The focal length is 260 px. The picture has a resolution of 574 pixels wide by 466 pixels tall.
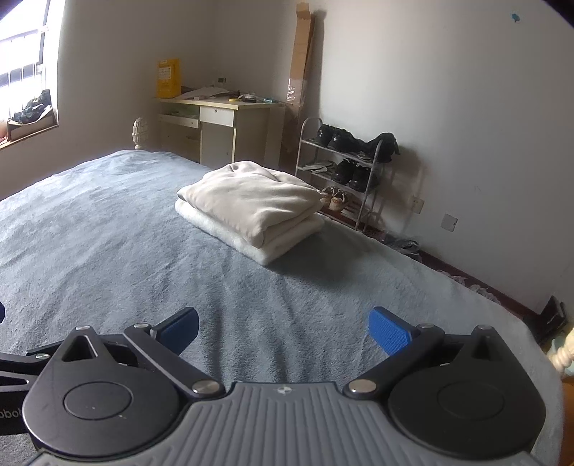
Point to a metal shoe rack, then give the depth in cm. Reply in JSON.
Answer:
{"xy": [344, 169], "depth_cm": 132.8}

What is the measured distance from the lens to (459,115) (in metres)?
1.022

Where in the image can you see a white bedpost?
(563,351)

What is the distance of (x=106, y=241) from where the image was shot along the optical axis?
488mm

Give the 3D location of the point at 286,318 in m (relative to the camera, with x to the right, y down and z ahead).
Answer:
(0.003, 0.111, 0.401)

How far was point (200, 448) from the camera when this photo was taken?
37mm

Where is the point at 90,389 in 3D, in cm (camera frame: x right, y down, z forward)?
(-4.8, 3.6, 4.6)

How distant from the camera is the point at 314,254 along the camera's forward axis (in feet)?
1.807

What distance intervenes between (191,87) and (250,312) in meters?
1.817

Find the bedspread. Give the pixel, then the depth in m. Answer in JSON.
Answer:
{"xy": [108, 233], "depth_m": 0.512}

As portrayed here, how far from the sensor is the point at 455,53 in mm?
872

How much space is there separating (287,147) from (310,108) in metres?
0.283

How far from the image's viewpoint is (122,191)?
26.67 inches

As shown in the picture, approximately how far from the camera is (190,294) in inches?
16.22

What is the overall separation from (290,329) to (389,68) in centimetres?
139.9

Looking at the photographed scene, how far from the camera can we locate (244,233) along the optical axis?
46.5 cm

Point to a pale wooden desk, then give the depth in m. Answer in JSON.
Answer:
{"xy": [219, 122], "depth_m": 1.320}

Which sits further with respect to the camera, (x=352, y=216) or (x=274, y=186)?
(x=352, y=216)

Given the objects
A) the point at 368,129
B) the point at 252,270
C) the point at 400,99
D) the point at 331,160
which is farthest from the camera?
the point at 331,160

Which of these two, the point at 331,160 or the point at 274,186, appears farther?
the point at 331,160

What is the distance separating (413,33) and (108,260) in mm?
1604
